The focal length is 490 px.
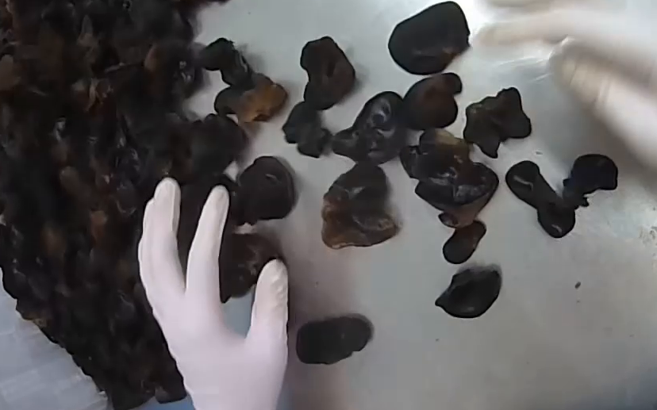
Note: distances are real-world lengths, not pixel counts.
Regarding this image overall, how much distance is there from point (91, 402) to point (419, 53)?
1.462 feet

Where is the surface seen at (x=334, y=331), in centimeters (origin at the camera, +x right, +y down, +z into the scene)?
(0.3, 8.4, 31.6)

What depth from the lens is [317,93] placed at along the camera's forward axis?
0.310 metres

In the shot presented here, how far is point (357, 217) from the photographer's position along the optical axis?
0.990 feet

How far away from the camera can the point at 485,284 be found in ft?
0.907

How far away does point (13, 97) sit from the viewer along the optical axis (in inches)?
13.82

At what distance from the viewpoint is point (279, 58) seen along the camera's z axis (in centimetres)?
34.1

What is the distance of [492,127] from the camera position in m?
0.259

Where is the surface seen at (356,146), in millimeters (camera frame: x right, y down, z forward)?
(17, -36, 297)

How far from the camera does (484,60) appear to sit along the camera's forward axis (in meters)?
0.271

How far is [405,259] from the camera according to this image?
1.000ft

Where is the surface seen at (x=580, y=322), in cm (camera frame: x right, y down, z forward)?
(15.0, 7.3, 26.1)

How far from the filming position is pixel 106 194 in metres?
0.351
